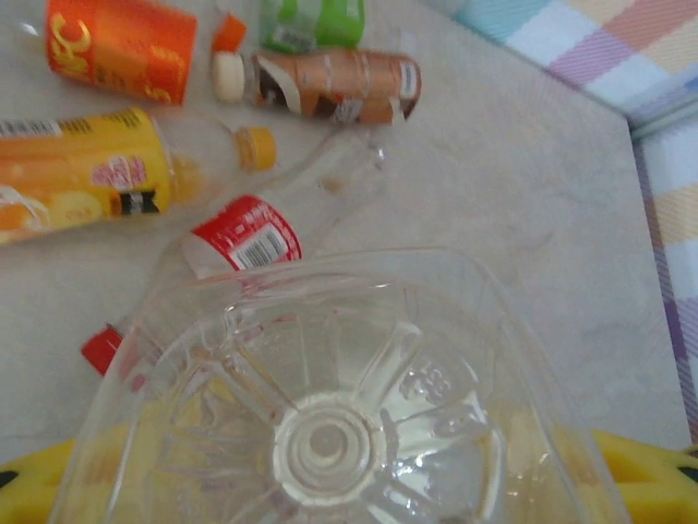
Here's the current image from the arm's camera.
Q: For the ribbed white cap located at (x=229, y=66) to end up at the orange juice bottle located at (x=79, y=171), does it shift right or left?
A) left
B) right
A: A
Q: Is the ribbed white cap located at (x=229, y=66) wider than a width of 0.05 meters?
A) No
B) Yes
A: A
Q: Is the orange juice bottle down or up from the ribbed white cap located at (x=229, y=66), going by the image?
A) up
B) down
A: B
